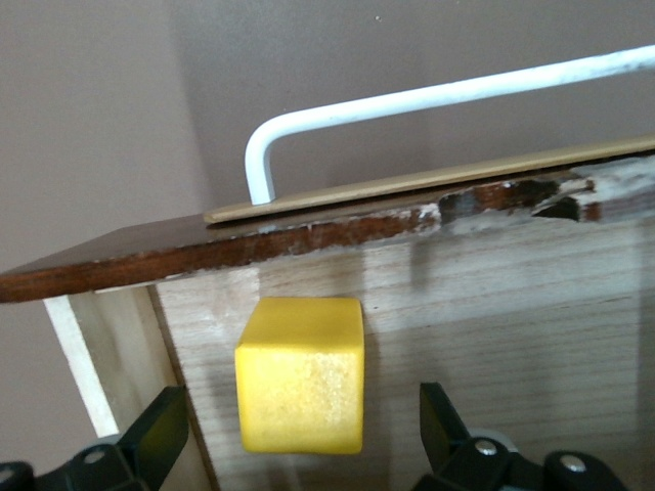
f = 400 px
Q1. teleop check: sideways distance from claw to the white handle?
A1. Right 11 cm.

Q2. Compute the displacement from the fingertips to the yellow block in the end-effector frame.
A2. Left 0 cm, up 2 cm and back 2 cm.

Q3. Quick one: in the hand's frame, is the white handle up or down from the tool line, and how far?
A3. Up 12 cm.

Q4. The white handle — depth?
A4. 13 cm.

